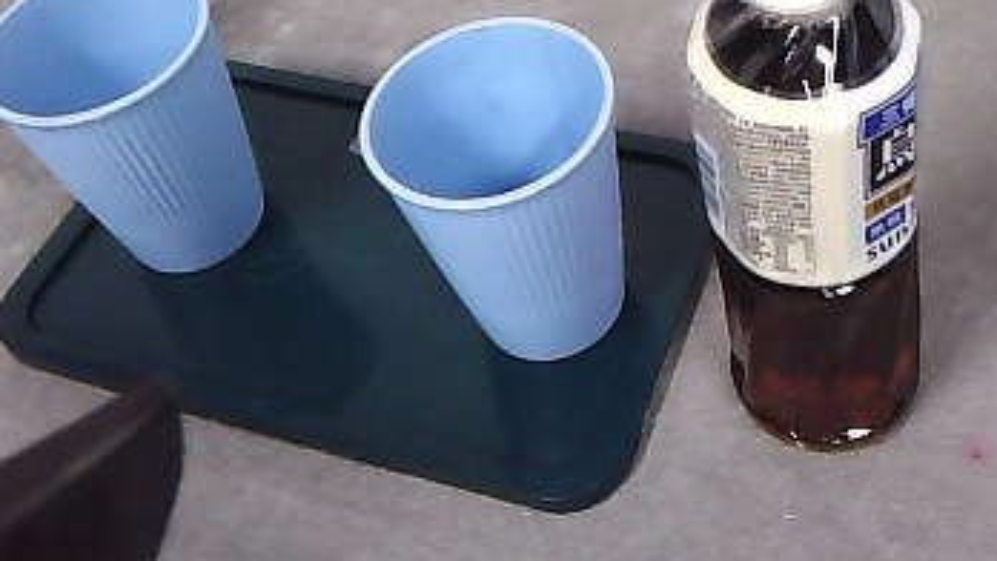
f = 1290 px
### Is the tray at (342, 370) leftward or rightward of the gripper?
left

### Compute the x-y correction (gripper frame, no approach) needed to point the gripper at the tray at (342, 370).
10.2 cm left / 19.0 cm down

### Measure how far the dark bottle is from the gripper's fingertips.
21.2 cm

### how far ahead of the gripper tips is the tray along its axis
30.3 cm

